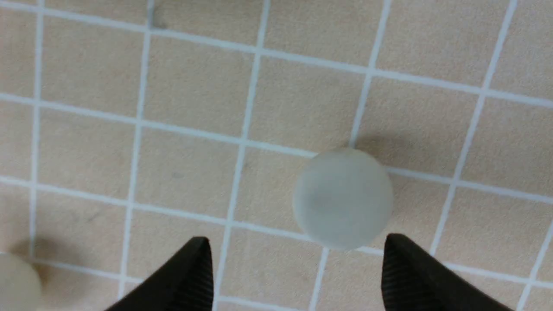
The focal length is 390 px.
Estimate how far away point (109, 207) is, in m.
0.186
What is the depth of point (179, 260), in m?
0.099
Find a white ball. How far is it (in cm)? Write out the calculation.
Pixel: (342, 192)
Opposite edges: (321, 244), (366, 153)
Size in pixels = sqrt((366 - 321)^2 + (244 - 153)^2) = 102 px
Real size ≈ 4.1 cm
Depth = focal length * real size / size in pixels = 390 * 4.1 / 102 = 15.7 cm
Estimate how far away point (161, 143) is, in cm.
17.7
